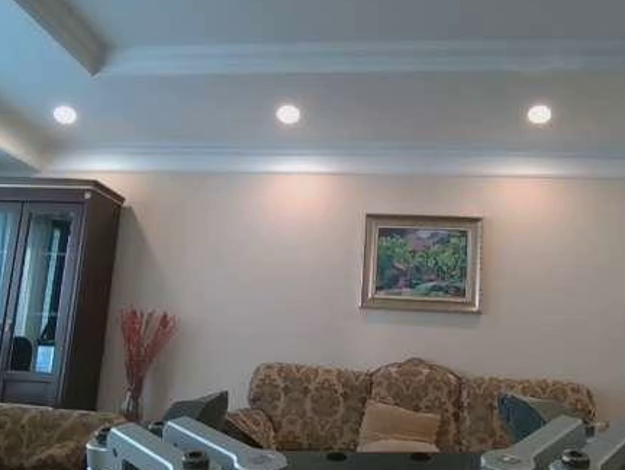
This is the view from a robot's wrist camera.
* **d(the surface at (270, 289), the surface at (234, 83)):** 5 ft
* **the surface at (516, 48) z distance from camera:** 10 ft
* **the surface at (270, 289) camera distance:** 13 ft
